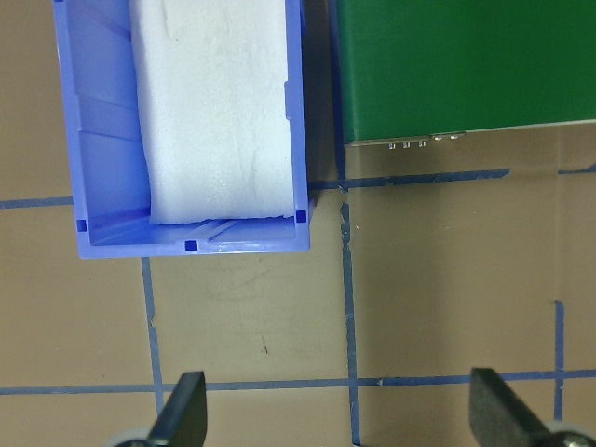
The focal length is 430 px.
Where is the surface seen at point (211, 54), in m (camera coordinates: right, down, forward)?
(-0.093, -0.179, 0.452)

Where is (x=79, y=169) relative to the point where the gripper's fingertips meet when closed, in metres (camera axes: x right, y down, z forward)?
(-0.201, -0.106, 0.208)

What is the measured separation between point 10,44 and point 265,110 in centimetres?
31.3

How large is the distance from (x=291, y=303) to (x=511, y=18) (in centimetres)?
36.8

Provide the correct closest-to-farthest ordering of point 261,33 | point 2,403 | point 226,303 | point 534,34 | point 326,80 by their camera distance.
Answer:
point 534,34, point 261,33, point 326,80, point 226,303, point 2,403

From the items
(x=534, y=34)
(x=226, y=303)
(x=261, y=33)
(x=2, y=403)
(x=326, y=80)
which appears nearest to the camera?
(x=534, y=34)

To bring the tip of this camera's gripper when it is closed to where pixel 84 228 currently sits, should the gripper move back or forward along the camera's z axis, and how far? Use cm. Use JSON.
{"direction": "forward", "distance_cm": 21.3}

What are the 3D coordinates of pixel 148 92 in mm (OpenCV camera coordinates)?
(-162, -141, 460)

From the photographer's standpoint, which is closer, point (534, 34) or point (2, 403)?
point (534, 34)

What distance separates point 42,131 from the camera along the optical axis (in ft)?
1.659

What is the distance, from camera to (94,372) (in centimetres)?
54.0

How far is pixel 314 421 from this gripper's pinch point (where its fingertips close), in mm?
413

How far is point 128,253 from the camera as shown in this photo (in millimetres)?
374

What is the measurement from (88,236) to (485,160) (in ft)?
1.349

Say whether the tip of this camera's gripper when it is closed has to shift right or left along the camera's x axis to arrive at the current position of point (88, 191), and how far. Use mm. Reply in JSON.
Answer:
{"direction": "left", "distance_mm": 197}

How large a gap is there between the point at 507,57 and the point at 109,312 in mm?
516

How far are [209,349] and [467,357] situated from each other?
12.13 inches

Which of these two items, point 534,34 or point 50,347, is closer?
point 534,34

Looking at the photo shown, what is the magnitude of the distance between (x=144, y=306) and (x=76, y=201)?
0.195 meters

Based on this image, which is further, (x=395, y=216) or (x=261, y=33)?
(x=395, y=216)

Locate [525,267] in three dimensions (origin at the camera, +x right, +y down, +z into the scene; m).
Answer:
(0.256, 0.048, 0.492)

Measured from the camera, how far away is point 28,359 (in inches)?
21.40

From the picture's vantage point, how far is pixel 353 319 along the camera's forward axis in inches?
20.14

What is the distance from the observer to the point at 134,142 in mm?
458

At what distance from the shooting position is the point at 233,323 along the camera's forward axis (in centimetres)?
52.1

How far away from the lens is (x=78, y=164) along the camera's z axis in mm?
368

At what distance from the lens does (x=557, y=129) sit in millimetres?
471
